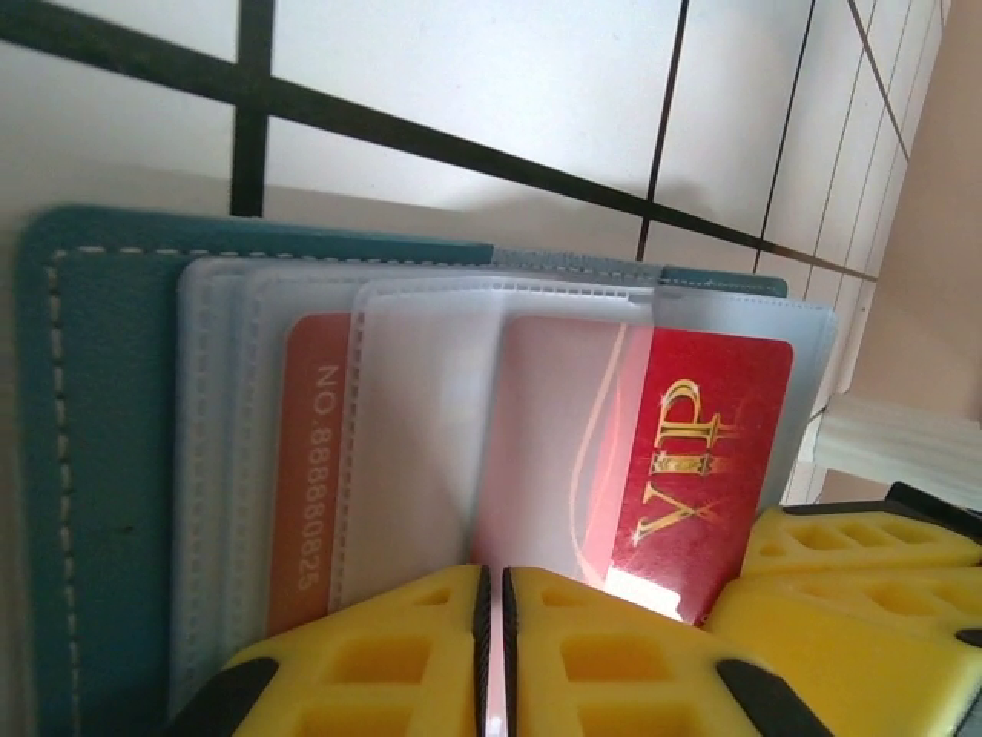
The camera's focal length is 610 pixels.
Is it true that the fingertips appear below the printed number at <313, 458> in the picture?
Yep.
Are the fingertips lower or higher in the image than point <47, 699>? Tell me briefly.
The fingertips are higher in the image.
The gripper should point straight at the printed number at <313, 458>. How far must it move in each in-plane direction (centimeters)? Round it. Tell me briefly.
2 centimeters left and 4 centimeters up, then it's aligned.
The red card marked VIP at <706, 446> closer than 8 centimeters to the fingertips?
yep
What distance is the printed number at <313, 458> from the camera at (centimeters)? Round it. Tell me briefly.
7 centimeters or so.
